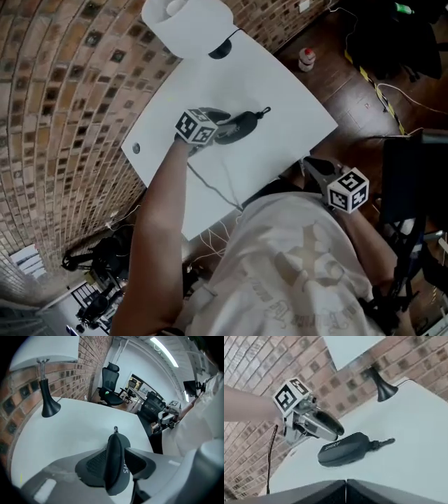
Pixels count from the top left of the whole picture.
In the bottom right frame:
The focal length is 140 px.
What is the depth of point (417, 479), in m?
0.18
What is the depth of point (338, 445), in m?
0.33
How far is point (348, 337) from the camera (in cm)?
42.7
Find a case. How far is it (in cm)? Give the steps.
Position in the image: (346, 450)
Endpoints: (350, 435), (360, 458)
Size in the image = √((360 - 350)² + (458 - 435)²) = 25 px
Actual size ≈ 5.8 cm
Distance = focal length × actual size / size in the image = 140 × 5.8 / 25 = 32.5 cm
